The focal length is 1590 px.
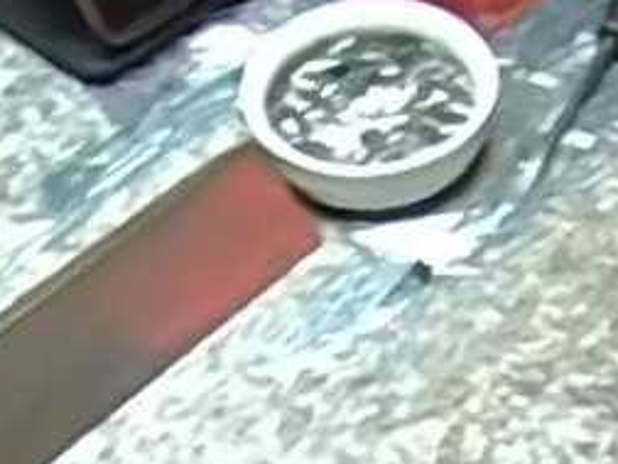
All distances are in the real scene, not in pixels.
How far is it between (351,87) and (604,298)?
0.106 m

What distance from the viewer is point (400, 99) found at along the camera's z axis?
1.561ft

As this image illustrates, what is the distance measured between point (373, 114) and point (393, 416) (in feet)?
0.337

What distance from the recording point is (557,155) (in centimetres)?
47.4

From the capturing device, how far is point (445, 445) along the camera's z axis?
16.10 inches

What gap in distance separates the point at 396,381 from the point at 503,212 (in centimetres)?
6.8

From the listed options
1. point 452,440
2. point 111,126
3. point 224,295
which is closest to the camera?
point 452,440

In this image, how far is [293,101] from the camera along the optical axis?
0.485 meters

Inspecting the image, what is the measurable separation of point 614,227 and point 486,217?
1.47 inches

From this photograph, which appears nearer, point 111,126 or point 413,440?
point 413,440

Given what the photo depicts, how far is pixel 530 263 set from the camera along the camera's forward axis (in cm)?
44.8

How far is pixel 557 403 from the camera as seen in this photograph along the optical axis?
41.4 cm

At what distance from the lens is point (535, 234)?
455mm

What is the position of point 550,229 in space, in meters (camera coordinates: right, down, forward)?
(0.070, -0.001, 0.456)

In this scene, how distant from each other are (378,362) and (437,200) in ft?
0.190

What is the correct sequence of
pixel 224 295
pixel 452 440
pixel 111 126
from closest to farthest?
pixel 452 440, pixel 224 295, pixel 111 126

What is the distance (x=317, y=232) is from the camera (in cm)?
46.2

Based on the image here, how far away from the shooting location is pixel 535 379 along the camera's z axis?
42.1cm

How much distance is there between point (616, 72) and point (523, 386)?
12.7 cm

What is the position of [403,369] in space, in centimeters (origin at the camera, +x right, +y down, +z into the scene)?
(2.5, 3.7, 42.7)

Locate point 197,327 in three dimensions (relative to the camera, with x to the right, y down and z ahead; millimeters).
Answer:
(-31, 27, 447)

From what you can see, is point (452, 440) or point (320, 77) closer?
point (452, 440)

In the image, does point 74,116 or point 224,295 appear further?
point 74,116
